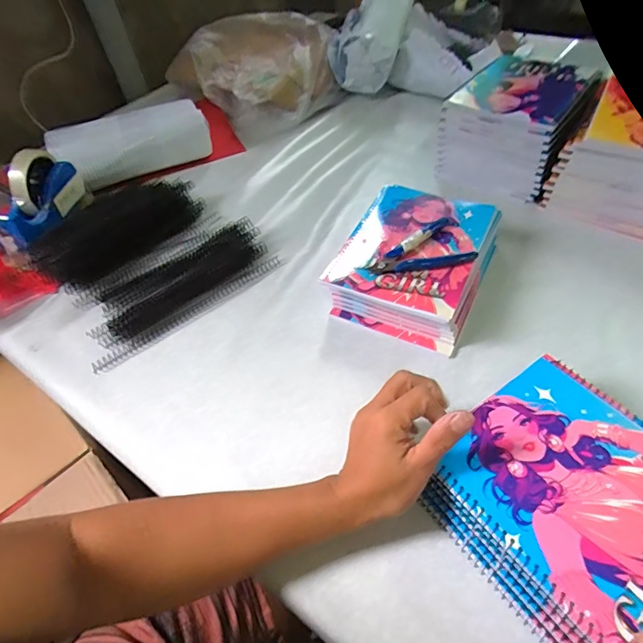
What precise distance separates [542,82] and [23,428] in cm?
92.3

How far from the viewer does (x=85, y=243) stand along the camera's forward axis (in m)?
0.571

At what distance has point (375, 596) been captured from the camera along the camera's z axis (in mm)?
323

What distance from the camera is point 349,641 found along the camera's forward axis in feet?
1.010

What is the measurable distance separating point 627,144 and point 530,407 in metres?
0.370

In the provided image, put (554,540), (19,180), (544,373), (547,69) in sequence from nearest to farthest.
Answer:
(554,540), (544,373), (19,180), (547,69)

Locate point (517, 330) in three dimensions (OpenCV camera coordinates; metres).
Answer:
(0.219, 0.011, 0.478)

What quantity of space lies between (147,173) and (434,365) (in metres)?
0.584

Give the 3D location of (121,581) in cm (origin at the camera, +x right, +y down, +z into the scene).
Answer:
(-13.3, 17.4, 28.6)

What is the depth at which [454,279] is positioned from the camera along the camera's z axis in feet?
1.490

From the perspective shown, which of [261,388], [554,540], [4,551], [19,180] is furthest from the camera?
[19,180]

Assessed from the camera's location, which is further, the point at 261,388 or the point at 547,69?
the point at 547,69

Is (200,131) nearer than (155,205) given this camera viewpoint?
No

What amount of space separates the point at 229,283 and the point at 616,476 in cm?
44.3

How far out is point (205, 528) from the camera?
1.016 feet

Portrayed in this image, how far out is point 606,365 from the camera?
44.8 centimetres

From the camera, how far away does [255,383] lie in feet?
1.497

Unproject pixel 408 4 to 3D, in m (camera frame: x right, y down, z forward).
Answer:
(0.176, -0.641, 0.864)

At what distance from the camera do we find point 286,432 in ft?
1.356

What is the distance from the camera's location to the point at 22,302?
1.779ft

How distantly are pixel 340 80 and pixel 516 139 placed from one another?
0.413 metres

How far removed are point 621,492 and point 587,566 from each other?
0.062 m
